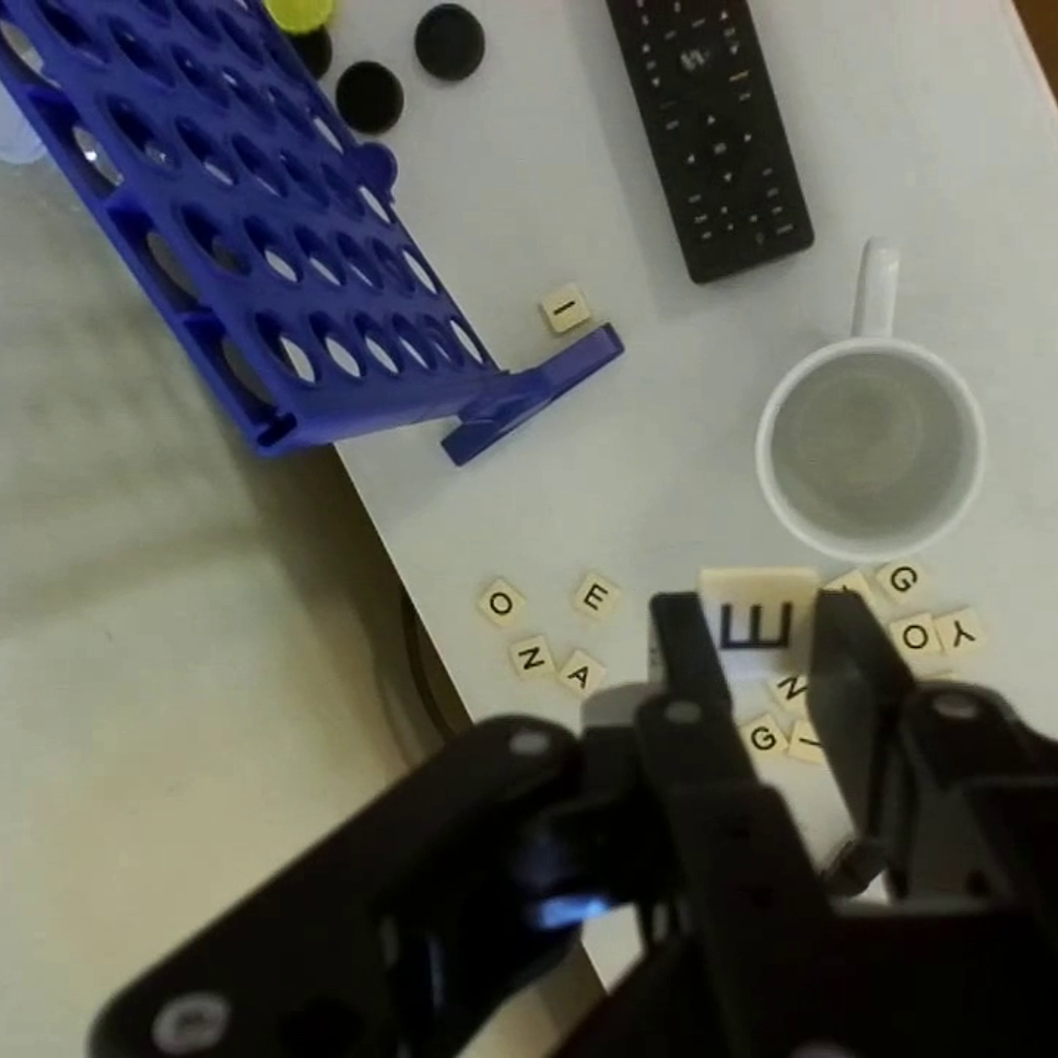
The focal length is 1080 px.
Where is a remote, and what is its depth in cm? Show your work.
Location: (716, 49)
Edge pixels: (650, 143), (776, 106)
Apparent size = sqrt((776 - 650)^2 + (143 - 106)^2) = 131 px
True size: about 5.4 cm
Distance = focal length * true size / apparent size = 1080 * 5.4 / 131 = 44.5 cm
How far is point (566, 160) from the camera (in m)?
0.493
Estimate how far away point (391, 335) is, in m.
0.374
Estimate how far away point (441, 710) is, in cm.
60.4
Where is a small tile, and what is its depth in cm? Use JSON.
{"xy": [500, 604], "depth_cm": 54.2}
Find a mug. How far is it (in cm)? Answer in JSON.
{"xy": [873, 438], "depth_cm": 47.8}
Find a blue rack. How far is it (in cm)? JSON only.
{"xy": [232, 188], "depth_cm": 33.0}
